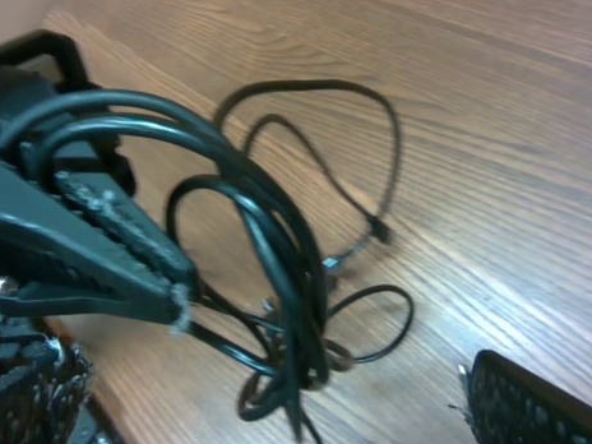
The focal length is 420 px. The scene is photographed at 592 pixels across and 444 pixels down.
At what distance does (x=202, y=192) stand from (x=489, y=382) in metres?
0.451

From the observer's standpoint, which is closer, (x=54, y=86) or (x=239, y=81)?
(x=54, y=86)

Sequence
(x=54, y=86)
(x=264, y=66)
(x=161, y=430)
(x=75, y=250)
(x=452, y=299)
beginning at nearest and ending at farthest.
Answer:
1. (x=75, y=250)
2. (x=54, y=86)
3. (x=452, y=299)
4. (x=161, y=430)
5. (x=264, y=66)

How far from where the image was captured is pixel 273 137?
0.493 m

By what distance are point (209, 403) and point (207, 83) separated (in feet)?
1.313

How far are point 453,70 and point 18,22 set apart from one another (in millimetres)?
783

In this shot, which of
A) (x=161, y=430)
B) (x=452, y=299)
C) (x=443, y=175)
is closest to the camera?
(x=452, y=299)

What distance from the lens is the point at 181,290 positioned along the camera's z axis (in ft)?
0.335

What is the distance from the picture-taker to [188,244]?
49.1 centimetres

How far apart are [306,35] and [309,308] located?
1.592ft

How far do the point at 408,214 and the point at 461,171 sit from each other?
0.064 meters

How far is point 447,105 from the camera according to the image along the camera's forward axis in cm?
42.7

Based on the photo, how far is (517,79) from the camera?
40.9cm

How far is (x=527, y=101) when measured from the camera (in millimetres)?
399

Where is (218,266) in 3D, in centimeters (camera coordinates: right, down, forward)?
(-8.7, 5.0, 46.7)

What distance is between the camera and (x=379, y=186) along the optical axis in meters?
0.428

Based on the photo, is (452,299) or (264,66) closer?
(452,299)

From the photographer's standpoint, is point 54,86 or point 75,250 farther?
point 54,86

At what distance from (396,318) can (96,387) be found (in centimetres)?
35.6

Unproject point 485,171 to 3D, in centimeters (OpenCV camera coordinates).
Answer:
(17.9, -4.8, 39.5)

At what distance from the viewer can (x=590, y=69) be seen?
0.388 m

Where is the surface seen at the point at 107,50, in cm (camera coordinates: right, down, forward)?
(-30.8, -28.1, 66.2)

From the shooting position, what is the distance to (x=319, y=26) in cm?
51.8
